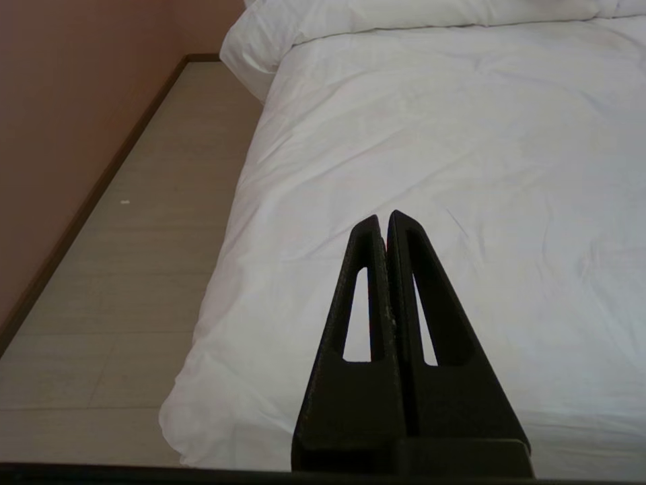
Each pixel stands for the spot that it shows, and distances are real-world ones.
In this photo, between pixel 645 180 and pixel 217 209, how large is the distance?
122.2 centimetres

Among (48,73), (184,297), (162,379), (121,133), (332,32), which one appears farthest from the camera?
(121,133)

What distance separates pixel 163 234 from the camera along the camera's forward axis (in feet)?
4.645

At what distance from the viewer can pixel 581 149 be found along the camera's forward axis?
603 mm

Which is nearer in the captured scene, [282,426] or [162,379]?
[282,426]

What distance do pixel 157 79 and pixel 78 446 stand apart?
67.17 inches

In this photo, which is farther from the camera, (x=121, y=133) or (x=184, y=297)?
(x=121, y=133)

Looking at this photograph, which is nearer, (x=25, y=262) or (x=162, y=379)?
(x=162, y=379)

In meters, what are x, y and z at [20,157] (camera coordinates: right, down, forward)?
(-0.827, -0.231, 1.235)

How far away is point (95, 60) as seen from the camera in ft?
5.292

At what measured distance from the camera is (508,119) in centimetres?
67.7

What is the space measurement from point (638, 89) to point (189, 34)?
230.7cm

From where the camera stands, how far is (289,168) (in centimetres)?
60.2

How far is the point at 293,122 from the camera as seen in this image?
2.294 feet

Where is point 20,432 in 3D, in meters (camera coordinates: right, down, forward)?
(-0.656, 0.412, 0.971)

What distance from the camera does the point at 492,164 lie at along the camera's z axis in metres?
0.588

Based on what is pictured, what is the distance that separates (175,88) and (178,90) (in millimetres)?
26

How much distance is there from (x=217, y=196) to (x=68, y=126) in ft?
1.674

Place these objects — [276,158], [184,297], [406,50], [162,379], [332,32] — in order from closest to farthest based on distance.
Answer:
[276,158] → [406,50] → [332,32] → [162,379] → [184,297]

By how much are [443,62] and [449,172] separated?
15.23 inches

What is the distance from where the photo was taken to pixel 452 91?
2.479ft

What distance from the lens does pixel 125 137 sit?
5.887ft

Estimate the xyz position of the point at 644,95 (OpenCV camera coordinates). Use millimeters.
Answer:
(554, -253, 720)
